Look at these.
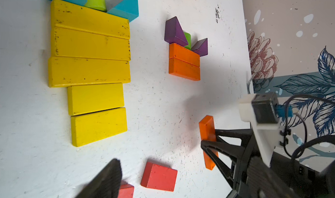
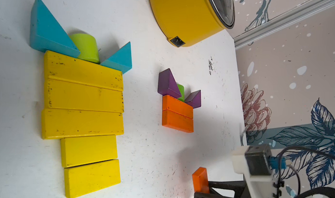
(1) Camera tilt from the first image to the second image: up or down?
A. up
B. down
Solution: A
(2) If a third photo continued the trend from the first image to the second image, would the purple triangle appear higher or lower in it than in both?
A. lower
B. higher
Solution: A
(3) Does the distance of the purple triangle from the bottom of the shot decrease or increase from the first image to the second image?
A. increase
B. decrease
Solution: B
